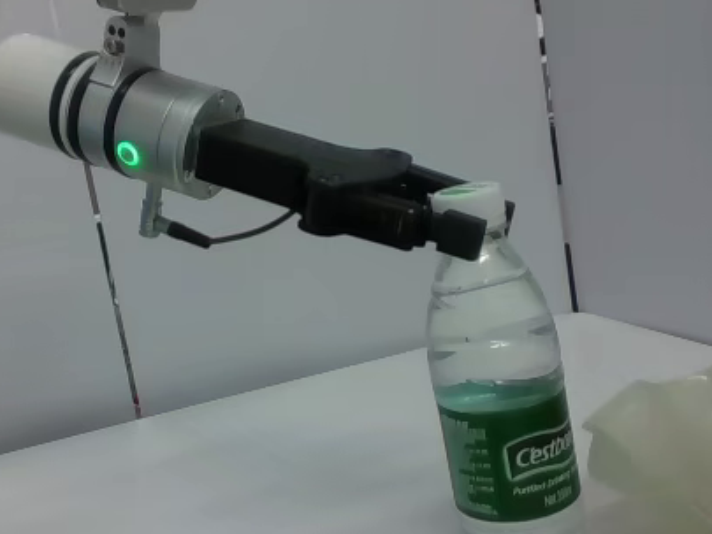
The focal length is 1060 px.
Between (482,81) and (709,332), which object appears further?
(482,81)

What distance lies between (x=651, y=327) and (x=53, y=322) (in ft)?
1.638

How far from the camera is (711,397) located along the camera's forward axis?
0.581 metres

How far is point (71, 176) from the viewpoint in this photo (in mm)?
870

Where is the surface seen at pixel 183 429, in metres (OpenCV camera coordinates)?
(-0.136, 0.128, 0.832)

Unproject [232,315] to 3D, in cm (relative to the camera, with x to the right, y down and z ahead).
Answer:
(-10.8, 4.2, 92.6)

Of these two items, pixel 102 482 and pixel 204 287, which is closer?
pixel 102 482

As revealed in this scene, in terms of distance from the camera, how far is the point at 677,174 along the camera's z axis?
0.828 meters

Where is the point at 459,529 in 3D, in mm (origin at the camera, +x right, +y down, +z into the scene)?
(56, 142, 578)

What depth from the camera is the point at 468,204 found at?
0.488 meters

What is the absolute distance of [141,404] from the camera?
2.993 ft

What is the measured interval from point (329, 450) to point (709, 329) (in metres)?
0.314

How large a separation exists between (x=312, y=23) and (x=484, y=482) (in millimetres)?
523

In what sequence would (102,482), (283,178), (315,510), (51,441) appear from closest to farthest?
1. (283,178)
2. (315,510)
3. (102,482)
4. (51,441)

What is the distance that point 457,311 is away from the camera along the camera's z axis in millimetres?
498

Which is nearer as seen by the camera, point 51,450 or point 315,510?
point 315,510

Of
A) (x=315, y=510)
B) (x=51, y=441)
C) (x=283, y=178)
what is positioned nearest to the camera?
(x=283, y=178)

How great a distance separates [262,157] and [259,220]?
1.375 ft

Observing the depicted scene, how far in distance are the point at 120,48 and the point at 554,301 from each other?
0.573 m

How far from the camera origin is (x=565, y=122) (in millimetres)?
956

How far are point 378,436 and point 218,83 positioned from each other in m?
0.337

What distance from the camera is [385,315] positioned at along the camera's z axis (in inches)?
37.94

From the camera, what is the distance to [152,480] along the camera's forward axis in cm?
72.8
